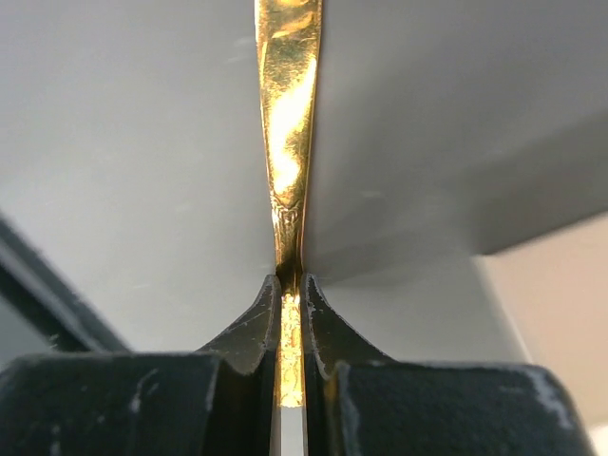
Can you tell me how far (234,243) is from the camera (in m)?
0.149

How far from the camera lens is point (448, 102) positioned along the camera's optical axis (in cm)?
11.4

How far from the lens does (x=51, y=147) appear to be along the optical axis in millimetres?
143

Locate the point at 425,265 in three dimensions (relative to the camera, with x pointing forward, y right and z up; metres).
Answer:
(0.140, 0.046, -0.013)

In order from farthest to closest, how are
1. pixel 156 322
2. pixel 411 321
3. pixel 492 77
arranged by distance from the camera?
pixel 156 322 > pixel 411 321 > pixel 492 77

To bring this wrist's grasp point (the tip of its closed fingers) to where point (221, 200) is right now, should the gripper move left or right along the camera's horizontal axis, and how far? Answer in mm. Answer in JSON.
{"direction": "left", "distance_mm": 27}

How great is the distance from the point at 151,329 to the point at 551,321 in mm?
171

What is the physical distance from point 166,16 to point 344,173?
7.6 centimetres

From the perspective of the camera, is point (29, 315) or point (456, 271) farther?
point (29, 315)

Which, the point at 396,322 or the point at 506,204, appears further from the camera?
the point at 396,322

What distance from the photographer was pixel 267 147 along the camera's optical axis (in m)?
0.128

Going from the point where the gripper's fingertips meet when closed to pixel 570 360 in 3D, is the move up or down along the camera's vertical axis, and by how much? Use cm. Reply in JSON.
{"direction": "down", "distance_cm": 3.0}

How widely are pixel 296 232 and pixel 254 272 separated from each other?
28mm

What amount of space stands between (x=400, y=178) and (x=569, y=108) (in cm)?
5.3

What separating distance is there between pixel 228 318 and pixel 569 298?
13.5 centimetres

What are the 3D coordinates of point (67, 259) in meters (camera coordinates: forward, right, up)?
(0.167, -0.107, -0.013)

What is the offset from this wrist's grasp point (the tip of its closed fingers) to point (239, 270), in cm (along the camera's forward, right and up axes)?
(0.5, -2.3, 0.4)

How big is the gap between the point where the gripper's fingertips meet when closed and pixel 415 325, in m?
0.053

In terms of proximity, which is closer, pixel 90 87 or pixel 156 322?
pixel 90 87

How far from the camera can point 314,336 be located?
86mm

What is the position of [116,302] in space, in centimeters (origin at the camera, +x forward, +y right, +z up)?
(17.4, -8.8, -3.4)

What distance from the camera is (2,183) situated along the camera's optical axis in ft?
0.507

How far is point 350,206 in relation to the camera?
134 millimetres

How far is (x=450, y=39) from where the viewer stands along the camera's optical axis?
0.350 ft

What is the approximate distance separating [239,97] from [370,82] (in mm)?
43

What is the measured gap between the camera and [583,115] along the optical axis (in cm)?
11.0

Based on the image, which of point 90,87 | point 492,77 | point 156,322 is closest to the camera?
point 492,77
